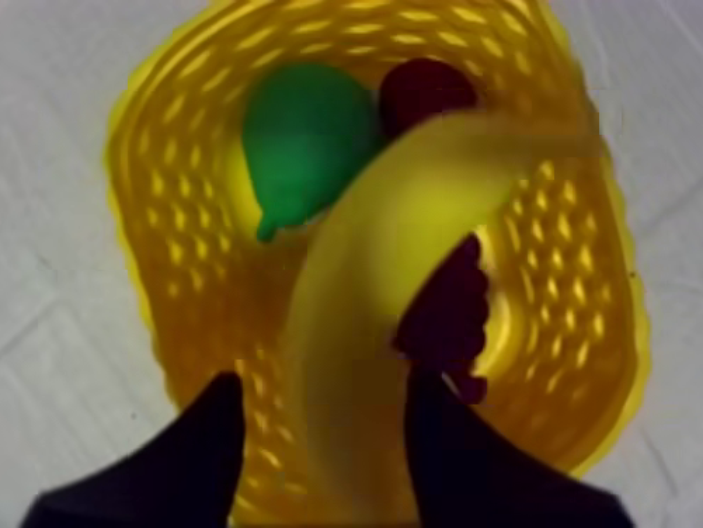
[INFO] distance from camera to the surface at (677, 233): 281 millimeters
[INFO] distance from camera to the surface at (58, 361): 296 millimeters
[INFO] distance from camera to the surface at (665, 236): 281 millimeters
